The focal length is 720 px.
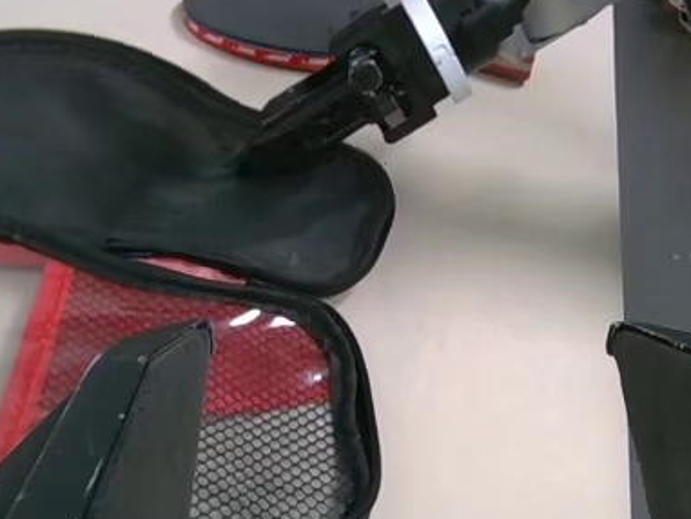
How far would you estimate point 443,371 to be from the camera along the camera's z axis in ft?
0.90

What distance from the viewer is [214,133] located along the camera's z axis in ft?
1.24

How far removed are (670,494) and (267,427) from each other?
0.565 feet

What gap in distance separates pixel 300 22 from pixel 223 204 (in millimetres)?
220

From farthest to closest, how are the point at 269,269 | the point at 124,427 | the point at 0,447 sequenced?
the point at 269,269, the point at 0,447, the point at 124,427

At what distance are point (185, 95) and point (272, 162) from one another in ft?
0.27

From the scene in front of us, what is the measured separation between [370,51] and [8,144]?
0.18 meters

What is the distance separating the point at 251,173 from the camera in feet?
1.16

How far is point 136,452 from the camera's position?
0.229 ft

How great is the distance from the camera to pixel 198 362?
10.0 cm

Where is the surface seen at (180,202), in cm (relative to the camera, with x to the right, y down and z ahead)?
(-7.5, -2.6, 32.9)

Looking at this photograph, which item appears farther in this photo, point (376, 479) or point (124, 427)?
point (376, 479)

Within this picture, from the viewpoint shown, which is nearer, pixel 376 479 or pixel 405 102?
pixel 376 479

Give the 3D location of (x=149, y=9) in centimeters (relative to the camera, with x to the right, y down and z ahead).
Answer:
(-13.9, -17.7, 51.4)

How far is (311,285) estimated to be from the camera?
0.977 ft

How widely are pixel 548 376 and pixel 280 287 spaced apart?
0.11 meters

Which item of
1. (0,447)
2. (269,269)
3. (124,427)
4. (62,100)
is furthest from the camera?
(62,100)

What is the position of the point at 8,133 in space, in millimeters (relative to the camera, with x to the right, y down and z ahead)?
(-163, -61, 349)

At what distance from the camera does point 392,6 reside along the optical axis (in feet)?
1.01

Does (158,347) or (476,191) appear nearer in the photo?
(158,347)

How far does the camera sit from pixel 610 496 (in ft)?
0.78

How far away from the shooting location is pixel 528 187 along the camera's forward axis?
0.38 meters

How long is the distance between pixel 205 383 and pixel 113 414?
0.03 metres
